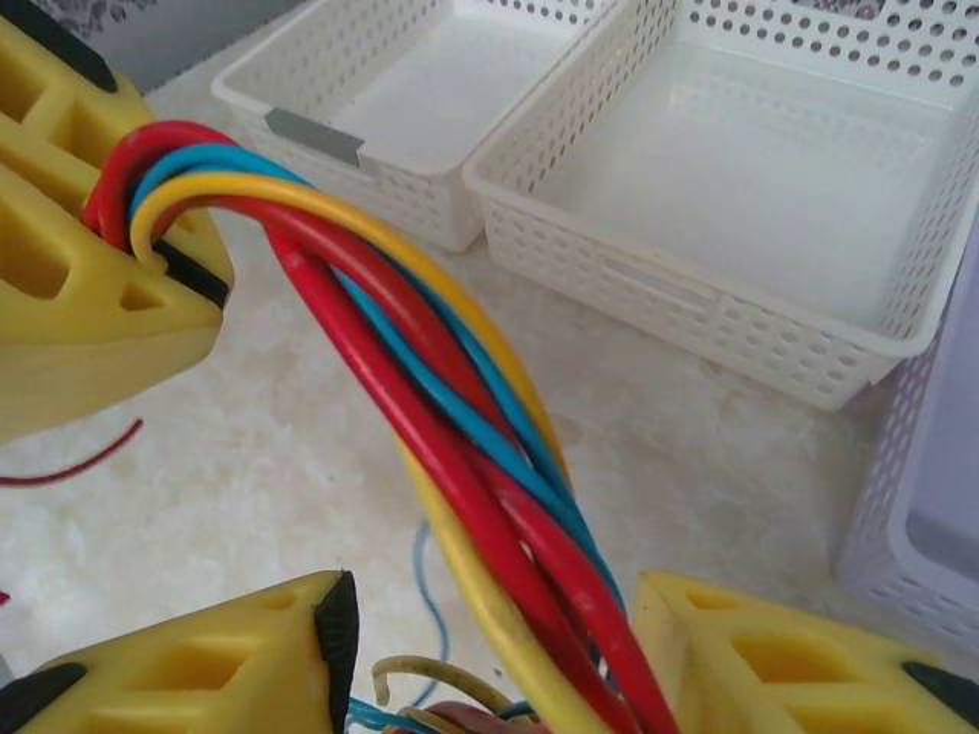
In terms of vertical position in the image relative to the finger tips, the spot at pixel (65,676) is further down.
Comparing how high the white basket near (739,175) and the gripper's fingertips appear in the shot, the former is higher.
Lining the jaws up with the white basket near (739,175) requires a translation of 18 cm right and 1 cm up.
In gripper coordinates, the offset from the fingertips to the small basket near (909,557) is 16 cm right, 8 cm down and 10 cm forward.
